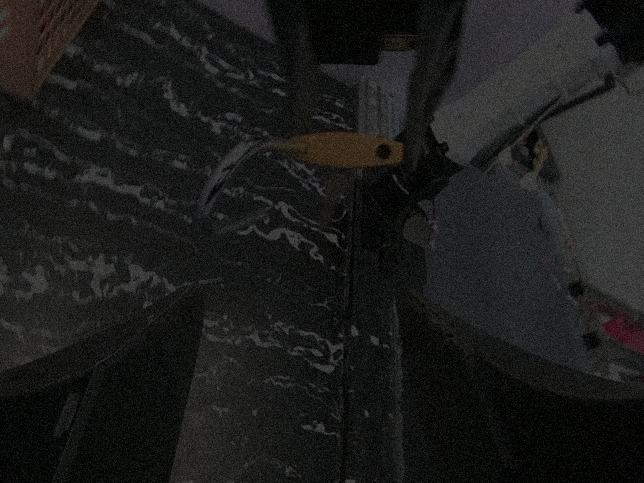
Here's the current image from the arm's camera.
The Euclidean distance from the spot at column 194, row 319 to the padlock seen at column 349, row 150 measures 0.12 metres.
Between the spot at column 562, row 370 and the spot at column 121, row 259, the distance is 0.41 metres.
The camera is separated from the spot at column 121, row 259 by 0.41 metres.
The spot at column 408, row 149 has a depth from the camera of 0.23 metres.
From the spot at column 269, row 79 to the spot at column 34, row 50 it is 0.35 metres.
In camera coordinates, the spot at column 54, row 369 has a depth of 0.08 metres.
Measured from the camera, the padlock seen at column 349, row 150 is 0.21 metres away.
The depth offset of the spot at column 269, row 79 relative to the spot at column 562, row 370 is 0.60 metres.
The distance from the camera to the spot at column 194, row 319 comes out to 0.14 metres.
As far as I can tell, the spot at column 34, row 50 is 0.40 metres from the camera.
